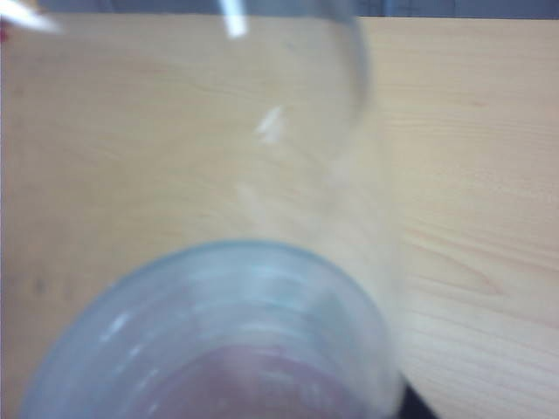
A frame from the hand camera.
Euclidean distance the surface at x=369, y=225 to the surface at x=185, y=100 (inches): 11
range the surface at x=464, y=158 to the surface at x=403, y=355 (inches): 6
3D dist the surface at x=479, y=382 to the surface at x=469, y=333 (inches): 1
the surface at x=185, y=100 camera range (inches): 17
